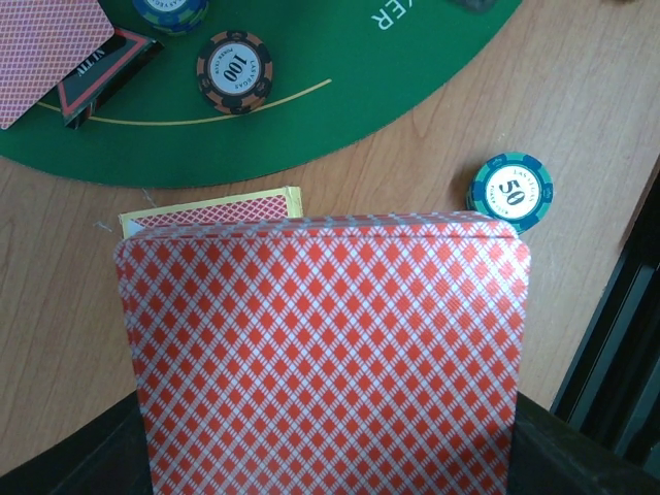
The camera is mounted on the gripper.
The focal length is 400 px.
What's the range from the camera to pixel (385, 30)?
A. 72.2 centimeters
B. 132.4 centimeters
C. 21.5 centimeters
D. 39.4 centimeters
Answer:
C
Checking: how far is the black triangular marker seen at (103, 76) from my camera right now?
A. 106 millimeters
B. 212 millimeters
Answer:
B
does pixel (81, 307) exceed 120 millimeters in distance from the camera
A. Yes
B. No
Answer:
A
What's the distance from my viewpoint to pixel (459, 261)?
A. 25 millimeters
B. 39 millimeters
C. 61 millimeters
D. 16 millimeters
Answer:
C
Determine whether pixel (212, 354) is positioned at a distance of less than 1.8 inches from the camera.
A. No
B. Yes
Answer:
A
